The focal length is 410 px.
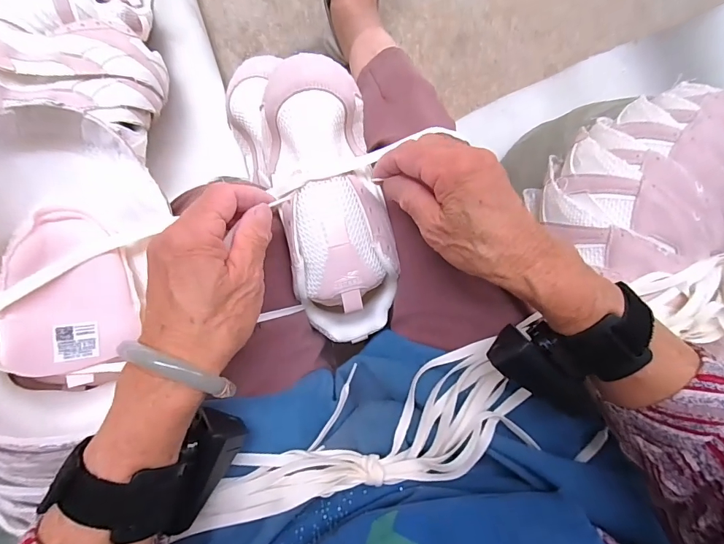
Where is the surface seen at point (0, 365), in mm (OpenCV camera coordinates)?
(-230, 59, 273)

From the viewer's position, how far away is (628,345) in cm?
22.4

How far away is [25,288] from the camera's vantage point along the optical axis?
0.907 feet

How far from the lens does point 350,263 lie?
0.313 meters

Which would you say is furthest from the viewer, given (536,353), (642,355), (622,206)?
(622,206)

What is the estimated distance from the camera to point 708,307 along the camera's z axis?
32.0 cm

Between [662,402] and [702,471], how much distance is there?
4.3 cm

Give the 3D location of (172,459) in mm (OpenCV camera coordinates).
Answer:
(-100, 99, 223)

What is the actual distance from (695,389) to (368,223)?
22.8 centimetres

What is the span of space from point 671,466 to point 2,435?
40.0 cm

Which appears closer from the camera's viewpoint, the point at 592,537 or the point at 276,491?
the point at 592,537

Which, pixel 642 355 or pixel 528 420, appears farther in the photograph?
pixel 528 420

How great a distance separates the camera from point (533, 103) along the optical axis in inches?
27.27

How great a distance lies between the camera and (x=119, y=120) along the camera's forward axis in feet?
1.738

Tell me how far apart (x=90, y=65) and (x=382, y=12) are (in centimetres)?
44.5

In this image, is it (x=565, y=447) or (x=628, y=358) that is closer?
(x=628, y=358)

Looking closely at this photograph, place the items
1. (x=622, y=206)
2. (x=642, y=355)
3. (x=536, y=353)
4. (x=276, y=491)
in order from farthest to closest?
(x=622, y=206), (x=276, y=491), (x=536, y=353), (x=642, y=355)

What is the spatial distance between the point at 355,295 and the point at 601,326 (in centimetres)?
17.3

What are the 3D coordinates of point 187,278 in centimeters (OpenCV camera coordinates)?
(-9.3, 0.3, 22.2)

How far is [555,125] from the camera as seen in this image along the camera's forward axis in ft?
1.924

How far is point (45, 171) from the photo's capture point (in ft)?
0.881

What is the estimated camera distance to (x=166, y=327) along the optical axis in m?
0.219

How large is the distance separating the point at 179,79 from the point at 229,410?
21.46 inches
